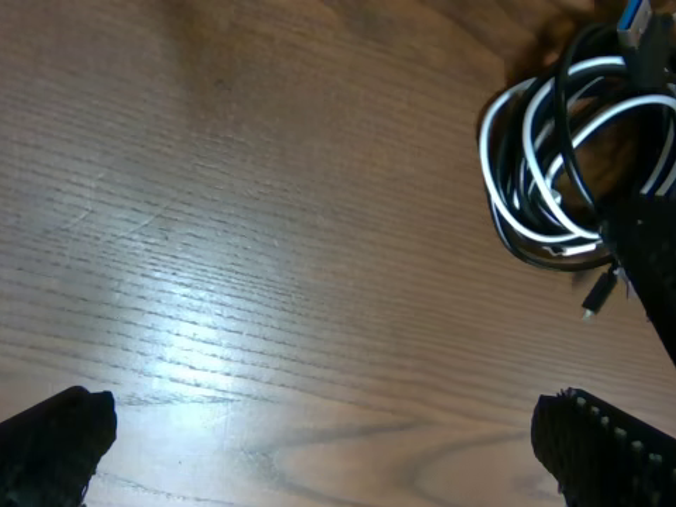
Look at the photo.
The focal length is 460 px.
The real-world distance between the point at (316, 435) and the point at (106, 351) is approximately 4.8 inches.
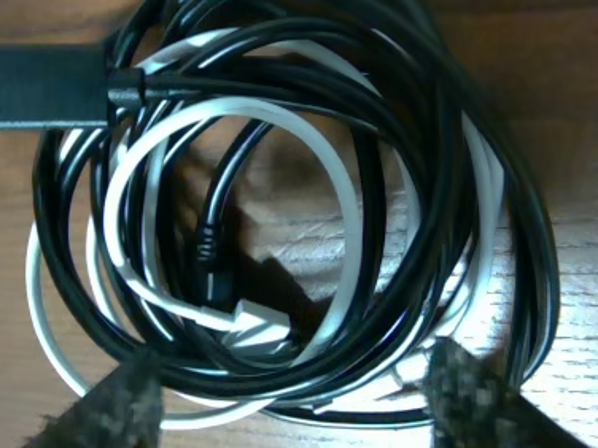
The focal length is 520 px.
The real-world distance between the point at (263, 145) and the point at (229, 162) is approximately 0.5 inches.
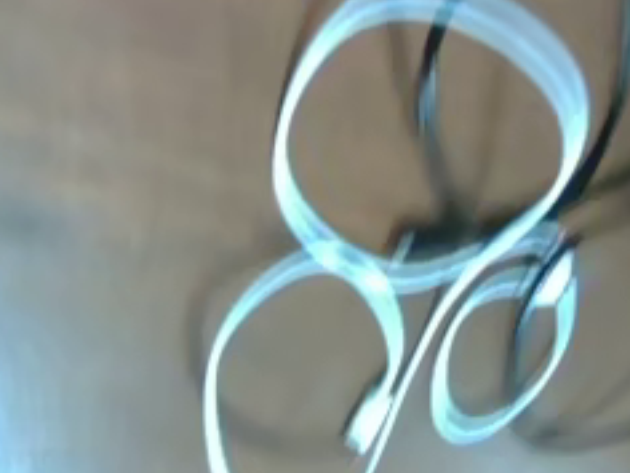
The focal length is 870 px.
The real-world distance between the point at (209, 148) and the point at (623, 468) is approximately 12.5 inches.
